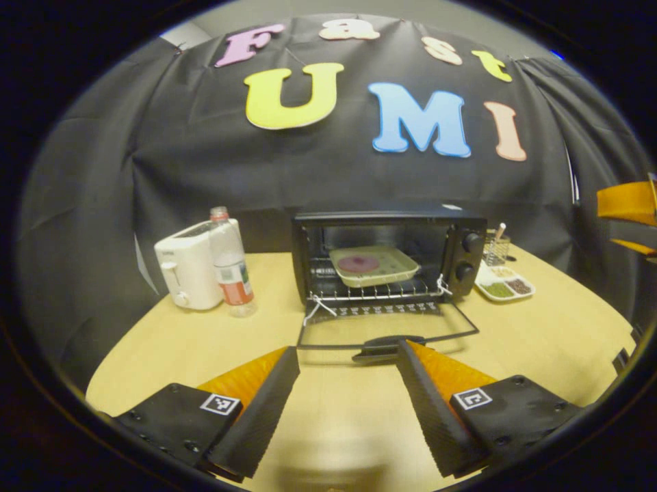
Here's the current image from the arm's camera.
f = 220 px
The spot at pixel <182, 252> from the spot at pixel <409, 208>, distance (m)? ~0.464 metres.
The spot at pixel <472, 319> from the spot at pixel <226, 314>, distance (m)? ~0.509 metres.
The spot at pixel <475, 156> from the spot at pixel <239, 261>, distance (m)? ~0.868 metres.
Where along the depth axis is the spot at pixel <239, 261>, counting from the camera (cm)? ~38.1 centimetres.
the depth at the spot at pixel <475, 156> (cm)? ~62.6 centimetres.
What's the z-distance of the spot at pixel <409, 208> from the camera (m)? ~0.402 metres.
